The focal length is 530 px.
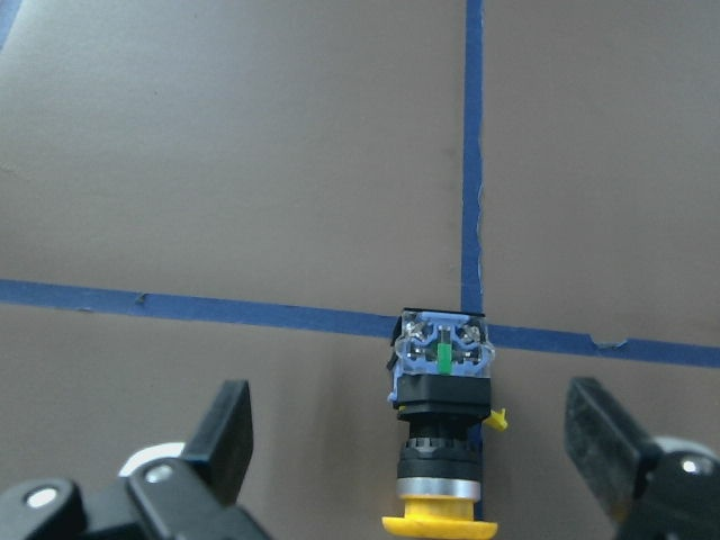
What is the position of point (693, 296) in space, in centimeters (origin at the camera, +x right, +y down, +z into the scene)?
(15.1, 1.3, 24.4)

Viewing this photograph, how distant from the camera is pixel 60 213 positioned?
0.23 metres

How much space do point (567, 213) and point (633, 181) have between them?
43mm

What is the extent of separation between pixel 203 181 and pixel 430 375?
134 millimetres

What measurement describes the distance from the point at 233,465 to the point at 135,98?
0.639ft

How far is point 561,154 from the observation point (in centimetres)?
26.5

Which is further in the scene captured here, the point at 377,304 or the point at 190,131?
the point at 190,131

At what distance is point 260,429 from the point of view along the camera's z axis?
203 millimetres

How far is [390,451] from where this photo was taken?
205 mm

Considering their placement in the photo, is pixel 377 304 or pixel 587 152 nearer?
pixel 377 304

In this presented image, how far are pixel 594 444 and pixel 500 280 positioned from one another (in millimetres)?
117

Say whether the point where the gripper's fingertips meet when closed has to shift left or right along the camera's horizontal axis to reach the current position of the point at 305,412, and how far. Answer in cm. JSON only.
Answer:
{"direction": "left", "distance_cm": 3.6}

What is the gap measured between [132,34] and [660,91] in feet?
0.92

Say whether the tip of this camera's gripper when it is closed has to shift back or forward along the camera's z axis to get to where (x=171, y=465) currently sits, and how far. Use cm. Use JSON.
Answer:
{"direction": "back", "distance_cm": 5.5}

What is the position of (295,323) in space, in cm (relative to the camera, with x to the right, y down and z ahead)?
(-3.1, 2.3, 21.9)

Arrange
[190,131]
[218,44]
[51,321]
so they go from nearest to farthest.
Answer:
[51,321], [190,131], [218,44]

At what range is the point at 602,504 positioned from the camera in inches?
4.78

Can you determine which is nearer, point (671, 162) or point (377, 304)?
point (377, 304)

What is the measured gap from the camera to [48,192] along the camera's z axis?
9.02 inches

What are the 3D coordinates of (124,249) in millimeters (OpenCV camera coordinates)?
(-104, -8, 223)

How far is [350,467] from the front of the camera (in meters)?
0.20

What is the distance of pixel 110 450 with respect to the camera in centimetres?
19.4

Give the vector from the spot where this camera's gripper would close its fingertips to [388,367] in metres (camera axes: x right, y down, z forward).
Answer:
(-0.004, 0.001, 0.051)

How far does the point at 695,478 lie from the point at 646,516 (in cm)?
2.2

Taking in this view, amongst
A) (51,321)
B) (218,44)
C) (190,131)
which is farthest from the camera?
(218,44)

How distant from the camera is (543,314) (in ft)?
0.76

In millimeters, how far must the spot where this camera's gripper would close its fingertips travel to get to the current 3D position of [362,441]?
56
